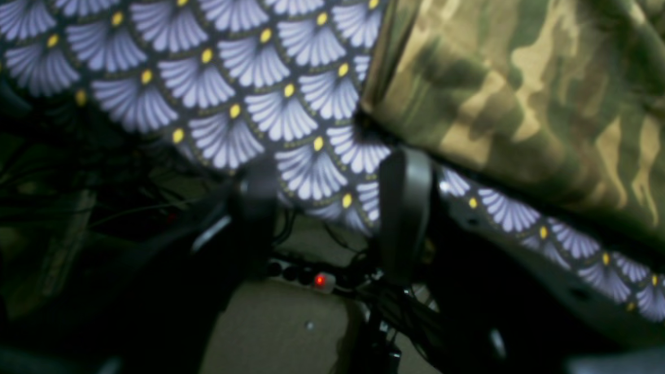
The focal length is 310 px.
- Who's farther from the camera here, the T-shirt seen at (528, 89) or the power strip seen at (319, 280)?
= power strip
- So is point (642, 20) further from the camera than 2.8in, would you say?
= yes
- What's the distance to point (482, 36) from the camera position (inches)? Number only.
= 6.1
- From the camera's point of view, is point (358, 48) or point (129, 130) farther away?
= point (358, 48)
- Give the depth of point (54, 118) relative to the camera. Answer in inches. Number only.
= 5.1
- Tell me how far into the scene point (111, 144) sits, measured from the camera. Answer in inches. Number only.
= 5.3
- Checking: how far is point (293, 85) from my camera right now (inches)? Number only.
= 5.7
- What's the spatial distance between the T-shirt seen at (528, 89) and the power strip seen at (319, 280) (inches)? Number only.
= 28.2
